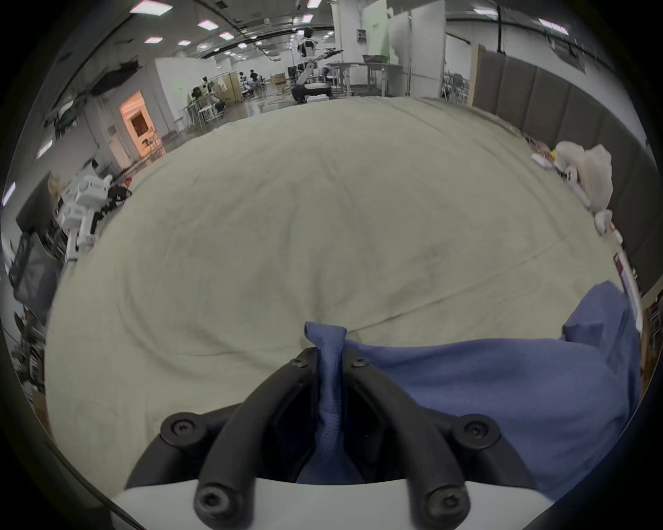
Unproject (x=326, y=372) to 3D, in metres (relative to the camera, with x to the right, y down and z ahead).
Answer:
(-0.003, 0.054, 0.090)

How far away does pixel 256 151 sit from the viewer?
294mm

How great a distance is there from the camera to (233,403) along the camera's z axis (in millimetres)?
91

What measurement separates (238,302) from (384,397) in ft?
0.377

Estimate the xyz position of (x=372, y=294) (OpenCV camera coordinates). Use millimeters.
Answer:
(27, 19, 126)

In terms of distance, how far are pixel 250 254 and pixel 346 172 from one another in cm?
14.5

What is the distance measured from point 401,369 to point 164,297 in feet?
0.672

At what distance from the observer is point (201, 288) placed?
0.141 meters

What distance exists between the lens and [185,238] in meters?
0.181

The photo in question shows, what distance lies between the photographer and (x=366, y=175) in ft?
0.681

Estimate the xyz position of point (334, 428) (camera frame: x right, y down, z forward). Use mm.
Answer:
(1, 82, 76)

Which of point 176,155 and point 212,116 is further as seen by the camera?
point 212,116

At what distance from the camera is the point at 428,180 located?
19.8 centimetres

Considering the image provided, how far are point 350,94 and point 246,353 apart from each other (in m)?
4.038

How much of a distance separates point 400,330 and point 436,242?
0.082m

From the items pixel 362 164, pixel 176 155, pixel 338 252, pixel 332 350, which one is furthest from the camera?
pixel 176 155

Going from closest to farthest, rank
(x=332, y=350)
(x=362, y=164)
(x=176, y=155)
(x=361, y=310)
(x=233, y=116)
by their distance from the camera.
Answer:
(x=332, y=350) < (x=361, y=310) < (x=362, y=164) < (x=176, y=155) < (x=233, y=116)

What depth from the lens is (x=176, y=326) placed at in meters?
0.122

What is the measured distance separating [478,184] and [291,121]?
1.410 feet

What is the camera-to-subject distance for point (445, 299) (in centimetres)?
11.8

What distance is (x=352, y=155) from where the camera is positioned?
0.796 feet

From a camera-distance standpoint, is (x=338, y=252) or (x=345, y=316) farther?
(x=338, y=252)

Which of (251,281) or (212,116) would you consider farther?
(212,116)
